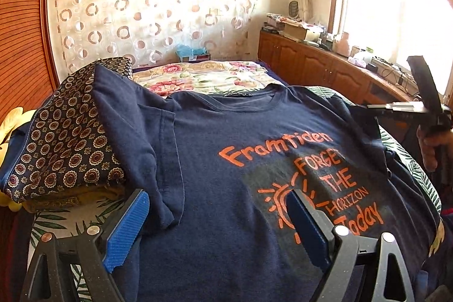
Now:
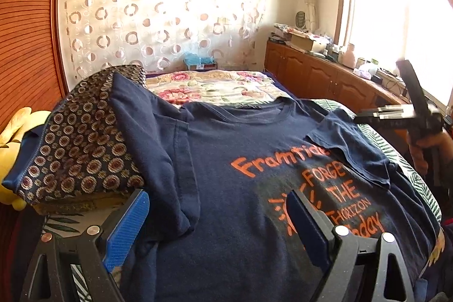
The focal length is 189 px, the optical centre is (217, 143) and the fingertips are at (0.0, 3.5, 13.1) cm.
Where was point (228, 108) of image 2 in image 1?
[216, 97]
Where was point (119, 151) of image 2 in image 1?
[99, 144]
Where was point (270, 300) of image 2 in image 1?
[260, 297]
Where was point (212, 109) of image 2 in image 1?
[199, 98]
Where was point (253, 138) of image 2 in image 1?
[242, 127]
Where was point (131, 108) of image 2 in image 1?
[113, 100]
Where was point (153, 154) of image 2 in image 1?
[134, 146]
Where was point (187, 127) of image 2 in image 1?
[173, 117]
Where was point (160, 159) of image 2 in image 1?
[141, 151]
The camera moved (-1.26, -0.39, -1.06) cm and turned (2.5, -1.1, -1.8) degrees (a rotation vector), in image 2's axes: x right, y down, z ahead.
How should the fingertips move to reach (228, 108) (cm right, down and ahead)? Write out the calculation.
Match in image 1: (216, 97)
Lens distortion: small
Corrected for the turn = (216, 97) rotated by (-2.5, 1.1, 1.8) degrees = (221, 106)
Shift in x = 221 − 228 = -7 px, too small to triangulate
Estimated depth ≈ 35.2 cm
Right of the camera = (x − centre x) × depth / focal length = (228 − 217) × 35.2 / 189 = 2.0 cm
Down from the camera = (y − centre y) × depth / focal length = (108 − 143) × 35.2 / 189 = -6.5 cm
Offset = (right, down, depth) − fingertips = (2.0, -6.5, 35.2) − (0.0, 3.5, 13.1) = (2.0, -10.0, 22.1) cm
Is that point where the fingertips would close? no
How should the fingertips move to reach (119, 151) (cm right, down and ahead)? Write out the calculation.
Match in image 1: (99, 144)
Lens distortion: too large to triangulate
Estimated depth ≈ 17.0 cm
Right of the camera ≈ -9.8 cm
Down from the camera ≈ 0.8 cm
Offset = (right, down, depth) − fingertips = (-9.8, 0.8, 17.0) − (0.0, 3.5, 13.1) = (-9.8, -2.7, 3.9) cm
Is that point where the fingertips would close? no
